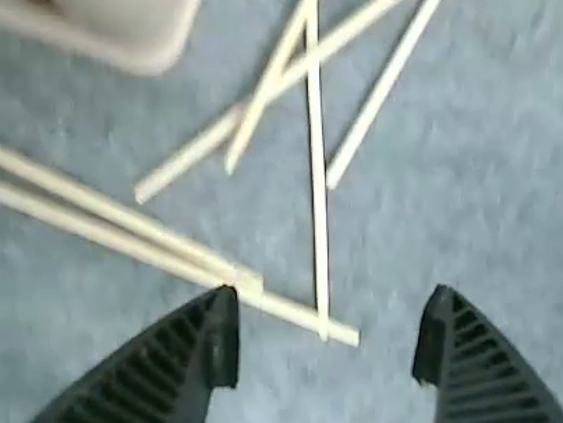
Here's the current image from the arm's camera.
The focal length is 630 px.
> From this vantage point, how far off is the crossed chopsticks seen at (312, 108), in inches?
11.5 in.
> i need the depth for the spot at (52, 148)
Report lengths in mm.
286 mm.
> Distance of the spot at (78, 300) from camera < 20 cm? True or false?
False.
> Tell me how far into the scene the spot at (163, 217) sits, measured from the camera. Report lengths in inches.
11.4 in.
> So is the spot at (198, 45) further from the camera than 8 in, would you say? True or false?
True.
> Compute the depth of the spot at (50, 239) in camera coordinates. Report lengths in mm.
287 mm.
